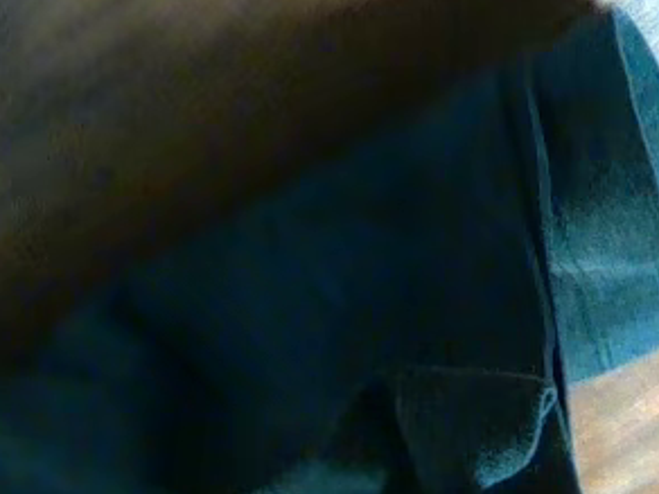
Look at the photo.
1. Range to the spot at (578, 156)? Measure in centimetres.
16.8
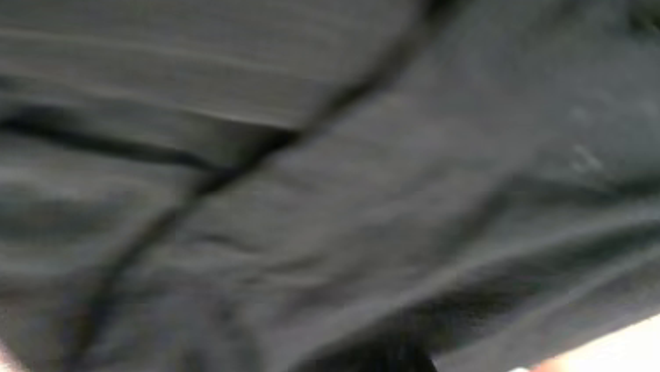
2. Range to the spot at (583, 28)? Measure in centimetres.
14.4
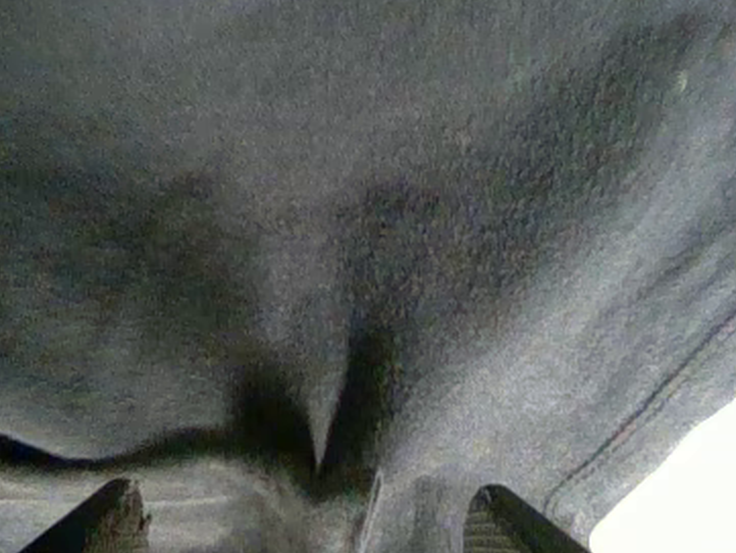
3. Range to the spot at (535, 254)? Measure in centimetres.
13.4
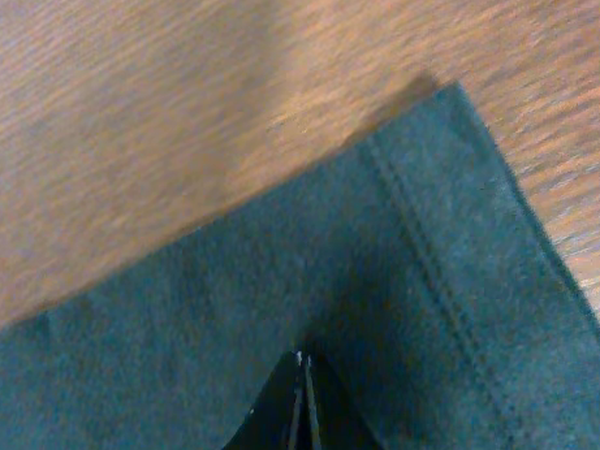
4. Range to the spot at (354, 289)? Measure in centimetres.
9.9
